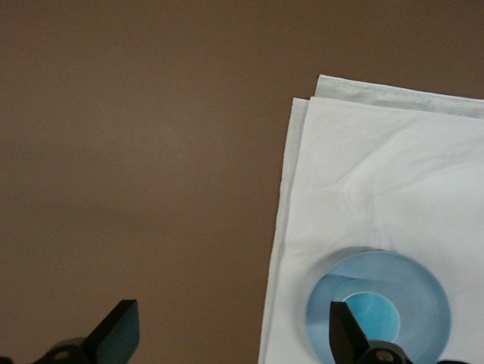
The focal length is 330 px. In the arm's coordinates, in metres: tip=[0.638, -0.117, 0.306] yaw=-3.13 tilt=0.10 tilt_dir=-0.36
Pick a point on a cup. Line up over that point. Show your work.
Cup: pixel (379, 313)
Going straight down, the gripper lands at: (266, 228)
Offset right in the image ≈ 0.158 m
Offset up in the image ≈ -0.122 m
Image right, in the arm's axes = (cos(yaw), sin(yaw)) = (cos(-3.13), sin(-3.13)) = (-1.000, -0.012)
Image up, in the arm's axes = (-sin(yaw), cos(yaw)) = (0.012, -1.000)
Move = offset right · image right + offset up · image up = 0.158 · (-1.000, -0.012) + (-0.122) · (0.012, -1.000) = (-0.159, 0.120) m
New position = tip + move = (0.638, -0.117) + (-0.159, 0.120) = (0.479, 0.003) m
Length of the move = √((-0.159)² + 0.120²) = 0.199 m
Already lined up (within 0.02 m)? 0.199 ≥ 0.02, so no
